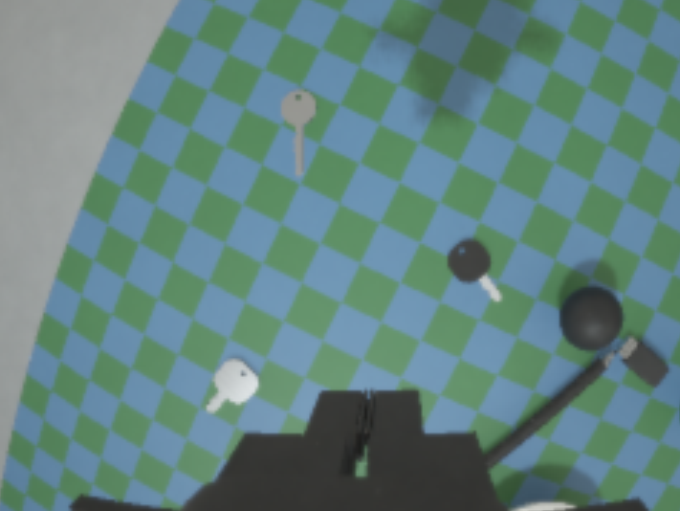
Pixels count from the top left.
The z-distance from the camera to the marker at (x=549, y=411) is 34.3 centimeters.
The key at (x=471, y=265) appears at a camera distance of 34.8 centimeters.
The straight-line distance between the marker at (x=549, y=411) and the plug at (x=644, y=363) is 7.5 centimeters.
